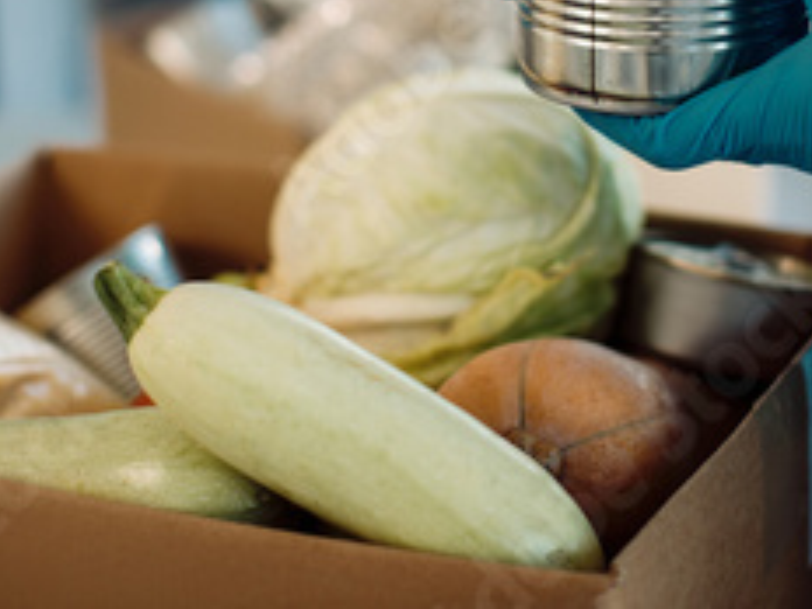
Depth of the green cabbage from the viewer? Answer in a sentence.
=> Along the camera's viewing axis, the green cabbage is 94.7 centimetres out.
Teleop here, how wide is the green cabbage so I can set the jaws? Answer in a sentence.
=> The green cabbage measures 14.5 centimetres across.
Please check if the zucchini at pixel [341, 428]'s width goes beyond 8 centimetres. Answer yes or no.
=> No
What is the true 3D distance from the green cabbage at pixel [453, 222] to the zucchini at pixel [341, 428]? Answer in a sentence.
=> The vector from the green cabbage at pixel [453, 222] to the zucchini at pixel [341, 428] has a length of 18.5 centimetres.
